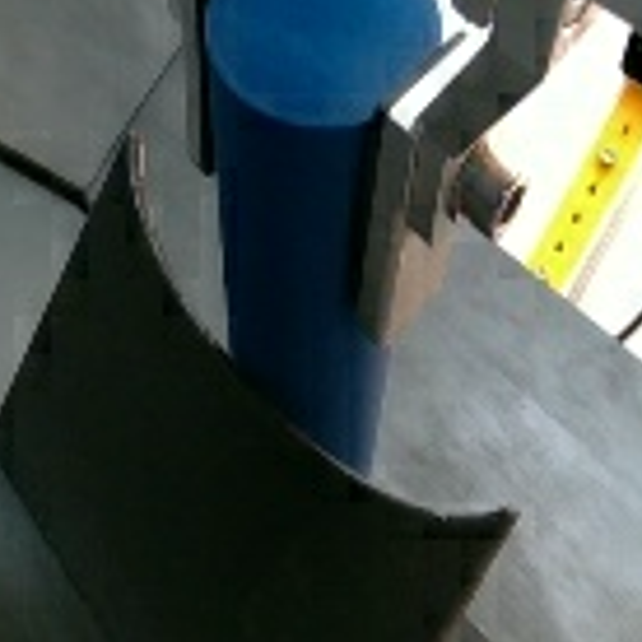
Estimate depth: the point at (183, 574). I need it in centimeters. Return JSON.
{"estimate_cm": 16.2}
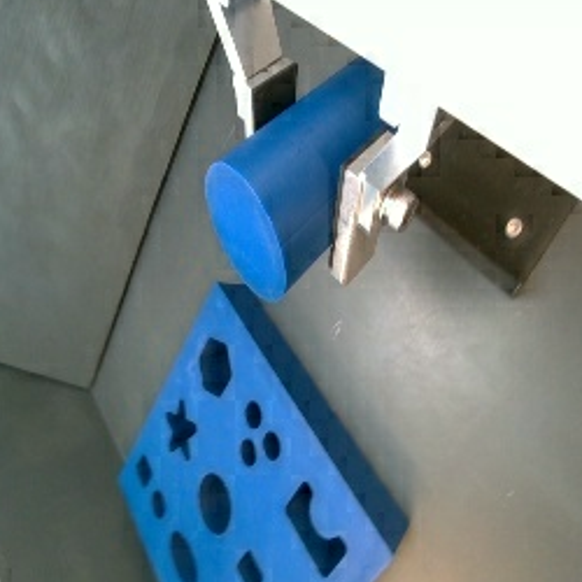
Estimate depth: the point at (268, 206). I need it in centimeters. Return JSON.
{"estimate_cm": 10.9}
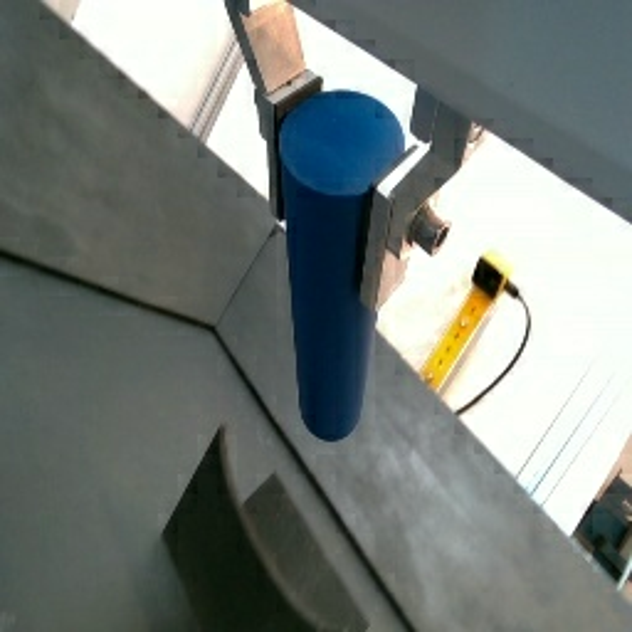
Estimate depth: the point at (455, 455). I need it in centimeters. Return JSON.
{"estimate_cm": 49.1}
